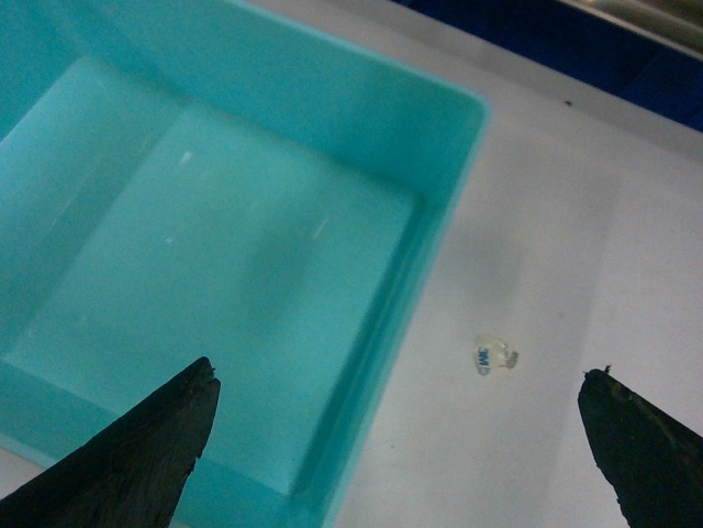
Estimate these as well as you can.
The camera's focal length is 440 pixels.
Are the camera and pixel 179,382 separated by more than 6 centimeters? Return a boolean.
true
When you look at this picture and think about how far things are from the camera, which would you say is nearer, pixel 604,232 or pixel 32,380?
Pixel 32,380 is the nearer one.
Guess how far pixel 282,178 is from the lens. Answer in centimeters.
The camera is 31.1 centimeters from pixel 282,178.
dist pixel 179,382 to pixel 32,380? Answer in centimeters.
They're about 22.7 centimeters apart.
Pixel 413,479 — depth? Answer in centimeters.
The camera is 25.4 centimeters from pixel 413,479.
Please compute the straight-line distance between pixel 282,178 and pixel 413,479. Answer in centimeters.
About 21.3 centimeters apart.
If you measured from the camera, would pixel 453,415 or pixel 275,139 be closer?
Pixel 453,415 is nearer the lens.
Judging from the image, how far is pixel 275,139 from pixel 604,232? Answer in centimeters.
Estimated: 25.2 centimeters.
